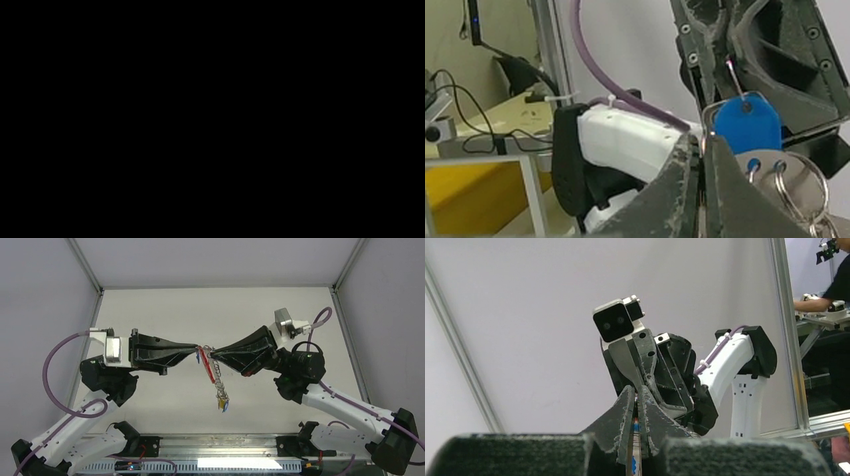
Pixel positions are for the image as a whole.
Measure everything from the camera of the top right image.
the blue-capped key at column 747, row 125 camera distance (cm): 16.8
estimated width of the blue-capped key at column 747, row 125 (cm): 2.2
